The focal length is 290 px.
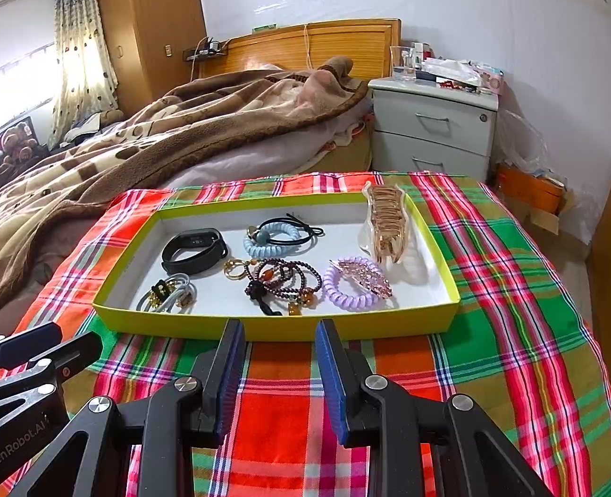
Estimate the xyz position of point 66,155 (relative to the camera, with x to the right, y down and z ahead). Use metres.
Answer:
(-1.170, -0.481, 1.027)

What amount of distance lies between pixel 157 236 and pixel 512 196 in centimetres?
109.9

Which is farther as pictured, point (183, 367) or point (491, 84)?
point (491, 84)

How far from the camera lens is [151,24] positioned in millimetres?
1316

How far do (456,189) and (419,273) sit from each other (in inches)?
7.34

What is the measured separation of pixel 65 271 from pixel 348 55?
1336mm

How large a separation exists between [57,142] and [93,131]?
0.34 m

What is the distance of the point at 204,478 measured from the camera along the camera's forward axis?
0.12 meters

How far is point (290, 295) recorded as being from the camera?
0.22 metres

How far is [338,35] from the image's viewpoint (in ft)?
3.56

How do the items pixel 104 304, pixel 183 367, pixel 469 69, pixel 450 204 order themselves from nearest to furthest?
pixel 183 367, pixel 104 304, pixel 450 204, pixel 469 69

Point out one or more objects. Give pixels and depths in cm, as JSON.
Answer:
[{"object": "grey nightstand", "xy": [436, 127], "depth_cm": 74.4}, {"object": "tray", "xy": [280, 328], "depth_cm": 18.3}]

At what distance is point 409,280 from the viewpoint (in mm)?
233

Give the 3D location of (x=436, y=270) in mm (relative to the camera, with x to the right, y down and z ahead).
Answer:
(104, 17, 213)

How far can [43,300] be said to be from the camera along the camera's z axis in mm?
231

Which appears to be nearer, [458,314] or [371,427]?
[371,427]

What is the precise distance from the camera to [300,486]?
4.66 inches

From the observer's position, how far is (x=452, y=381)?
6.30 inches
